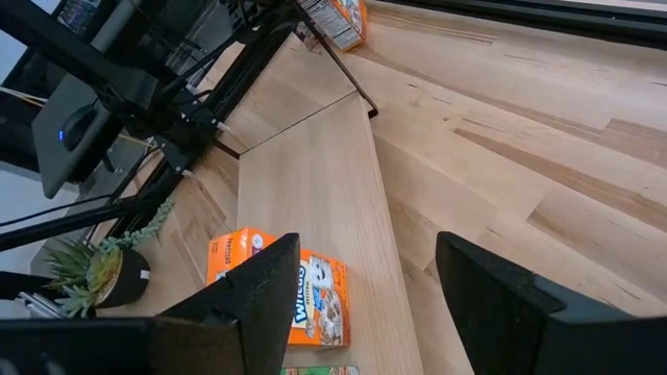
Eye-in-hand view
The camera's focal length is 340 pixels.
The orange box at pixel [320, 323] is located 17.2 cm from the end effector's fingertips.
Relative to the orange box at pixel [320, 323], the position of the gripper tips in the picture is higher.
